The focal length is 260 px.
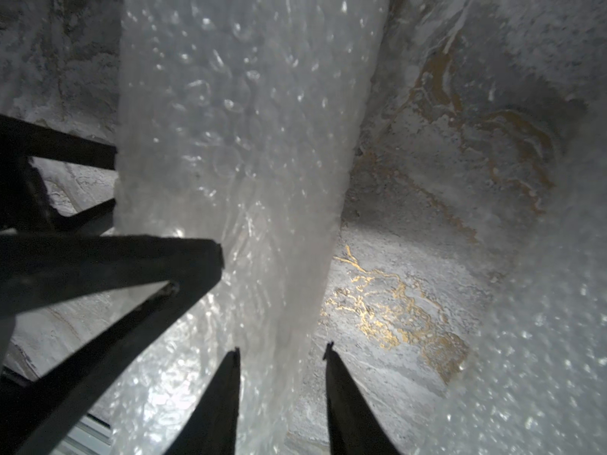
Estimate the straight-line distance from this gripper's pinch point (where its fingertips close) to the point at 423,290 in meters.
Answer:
0.10

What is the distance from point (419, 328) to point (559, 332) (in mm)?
67

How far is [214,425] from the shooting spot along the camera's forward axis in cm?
6.3

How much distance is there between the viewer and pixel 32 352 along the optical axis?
0.24 meters

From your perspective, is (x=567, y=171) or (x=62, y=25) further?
(x=62, y=25)

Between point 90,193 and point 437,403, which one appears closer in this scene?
point 437,403

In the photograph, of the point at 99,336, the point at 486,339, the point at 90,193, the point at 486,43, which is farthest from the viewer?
the point at 90,193

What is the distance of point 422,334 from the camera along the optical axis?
16.1 cm

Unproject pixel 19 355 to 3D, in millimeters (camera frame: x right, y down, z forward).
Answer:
(-298, 126, 251)

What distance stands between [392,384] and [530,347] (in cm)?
7.8

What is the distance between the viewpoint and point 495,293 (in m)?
0.15

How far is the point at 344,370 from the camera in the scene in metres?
0.08

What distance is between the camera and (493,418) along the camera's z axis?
16.1 centimetres

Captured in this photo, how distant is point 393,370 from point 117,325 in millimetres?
159

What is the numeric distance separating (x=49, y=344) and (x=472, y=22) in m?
0.40

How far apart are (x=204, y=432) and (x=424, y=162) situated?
0.14m

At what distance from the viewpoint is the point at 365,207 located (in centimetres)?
15.3

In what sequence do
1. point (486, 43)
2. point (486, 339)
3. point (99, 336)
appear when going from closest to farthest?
1. point (99, 336)
2. point (486, 43)
3. point (486, 339)

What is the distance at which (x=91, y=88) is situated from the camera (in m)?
0.17

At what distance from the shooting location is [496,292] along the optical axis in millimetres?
148

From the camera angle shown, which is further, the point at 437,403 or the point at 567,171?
the point at 437,403

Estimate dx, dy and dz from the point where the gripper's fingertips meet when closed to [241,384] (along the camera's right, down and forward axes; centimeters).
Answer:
(-2.7, 2.7, 3.7)

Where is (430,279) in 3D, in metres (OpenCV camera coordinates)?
(0.073, 0.028, 0.153)

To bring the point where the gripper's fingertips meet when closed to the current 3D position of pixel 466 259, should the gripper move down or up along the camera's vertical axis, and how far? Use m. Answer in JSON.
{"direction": "up", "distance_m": 0.033}

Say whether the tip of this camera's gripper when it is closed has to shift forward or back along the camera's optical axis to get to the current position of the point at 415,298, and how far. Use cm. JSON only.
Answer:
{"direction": "forward", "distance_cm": 6.2}

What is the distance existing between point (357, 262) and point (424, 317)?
0.163 feet

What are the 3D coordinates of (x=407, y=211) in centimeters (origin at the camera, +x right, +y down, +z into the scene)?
(5.8, -0.9, 14.9)
